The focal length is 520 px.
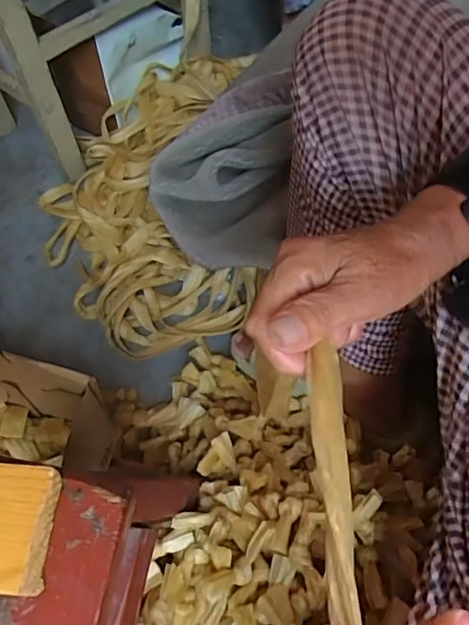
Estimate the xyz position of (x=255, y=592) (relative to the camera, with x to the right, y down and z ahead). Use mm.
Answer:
(15, 220, 439)

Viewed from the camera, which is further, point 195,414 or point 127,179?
point 127,179

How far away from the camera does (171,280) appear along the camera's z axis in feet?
2.42

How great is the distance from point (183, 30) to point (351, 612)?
2.890ft

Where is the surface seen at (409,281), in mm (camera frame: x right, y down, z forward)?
(85, -16, 261)

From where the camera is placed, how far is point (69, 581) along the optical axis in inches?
8.36

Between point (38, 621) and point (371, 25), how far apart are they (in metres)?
0.37

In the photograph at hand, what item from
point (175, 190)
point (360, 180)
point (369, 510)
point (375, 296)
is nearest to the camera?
point (375, 296)

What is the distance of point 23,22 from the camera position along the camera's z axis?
61.4 centimetres

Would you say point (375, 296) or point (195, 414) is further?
point (195, 414)

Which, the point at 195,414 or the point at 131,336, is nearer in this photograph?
the point at 195,414

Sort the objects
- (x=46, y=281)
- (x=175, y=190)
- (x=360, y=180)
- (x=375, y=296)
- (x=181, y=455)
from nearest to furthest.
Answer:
(x=375, y=296), (x=360, y=180), (x=181, y=455), (x=175, y=190), (x=46, y=281)

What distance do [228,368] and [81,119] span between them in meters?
0.54

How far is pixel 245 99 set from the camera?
646 mm

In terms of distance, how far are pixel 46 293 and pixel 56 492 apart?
0.61 meters

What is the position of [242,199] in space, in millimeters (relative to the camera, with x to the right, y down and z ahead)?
(10, -153, 690)

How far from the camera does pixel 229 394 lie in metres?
0.67

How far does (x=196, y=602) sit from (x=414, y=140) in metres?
0.41

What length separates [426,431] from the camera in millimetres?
597

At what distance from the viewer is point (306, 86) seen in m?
0.37

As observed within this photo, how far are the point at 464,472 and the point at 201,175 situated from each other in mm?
449

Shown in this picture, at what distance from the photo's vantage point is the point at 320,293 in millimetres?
248

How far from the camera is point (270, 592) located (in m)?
0.43
